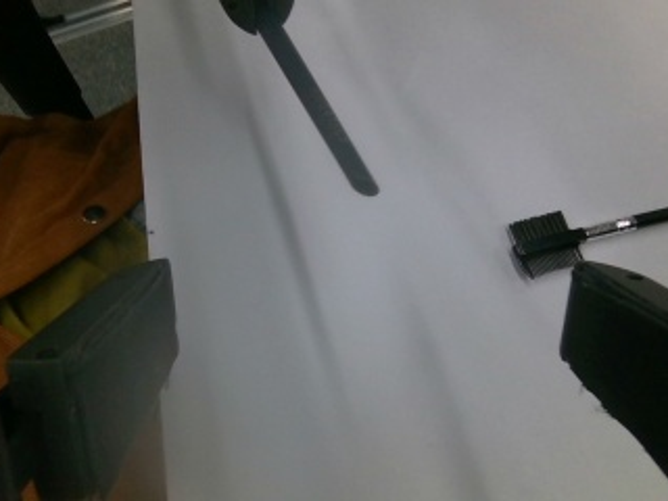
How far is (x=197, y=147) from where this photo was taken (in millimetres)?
226

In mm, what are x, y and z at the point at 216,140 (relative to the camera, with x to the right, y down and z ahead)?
(-59, -55, 226)

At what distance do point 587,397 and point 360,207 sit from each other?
116 mm

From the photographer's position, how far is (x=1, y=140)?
327 mm

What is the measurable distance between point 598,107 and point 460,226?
87mm

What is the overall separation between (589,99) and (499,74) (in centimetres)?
4.2

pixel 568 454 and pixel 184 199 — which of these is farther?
pixel 184 199

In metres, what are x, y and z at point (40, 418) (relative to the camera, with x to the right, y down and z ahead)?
(-0.039, 0.022, 0.060)

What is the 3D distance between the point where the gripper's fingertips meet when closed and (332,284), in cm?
8.2

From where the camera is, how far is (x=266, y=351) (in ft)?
0.61

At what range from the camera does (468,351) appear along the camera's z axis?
17.8 cm

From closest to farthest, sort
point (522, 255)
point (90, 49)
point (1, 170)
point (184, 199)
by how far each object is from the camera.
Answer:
point (522, 255) < point (184, 199) < point (1, 170) < point (90, 49)

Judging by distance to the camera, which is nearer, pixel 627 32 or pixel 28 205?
pixel 627 32

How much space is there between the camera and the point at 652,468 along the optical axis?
0.16 m

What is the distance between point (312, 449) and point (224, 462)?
0.114ft

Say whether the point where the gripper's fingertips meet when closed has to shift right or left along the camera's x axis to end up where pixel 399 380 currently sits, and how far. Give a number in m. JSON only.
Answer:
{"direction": "right", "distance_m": 0.019}

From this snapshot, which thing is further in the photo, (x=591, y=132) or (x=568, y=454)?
(x=591, y=132)

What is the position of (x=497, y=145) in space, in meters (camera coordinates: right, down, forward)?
(0.075, -0.048, 0.207)

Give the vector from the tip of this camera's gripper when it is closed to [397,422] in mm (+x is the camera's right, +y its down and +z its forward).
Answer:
(17, 59, 60)

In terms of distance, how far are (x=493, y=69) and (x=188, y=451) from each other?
0.721ft

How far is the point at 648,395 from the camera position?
0.07m

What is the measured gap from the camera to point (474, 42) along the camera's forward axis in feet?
0.75

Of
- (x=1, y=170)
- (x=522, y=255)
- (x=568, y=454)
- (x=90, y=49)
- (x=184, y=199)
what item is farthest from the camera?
(x=90, y=49)

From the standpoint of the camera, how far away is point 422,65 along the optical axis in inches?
8.93

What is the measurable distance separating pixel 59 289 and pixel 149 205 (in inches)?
3.75

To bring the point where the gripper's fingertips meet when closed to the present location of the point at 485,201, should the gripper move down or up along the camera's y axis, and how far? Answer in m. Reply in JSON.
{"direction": "up", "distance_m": 0.028}

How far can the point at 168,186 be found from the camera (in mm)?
220
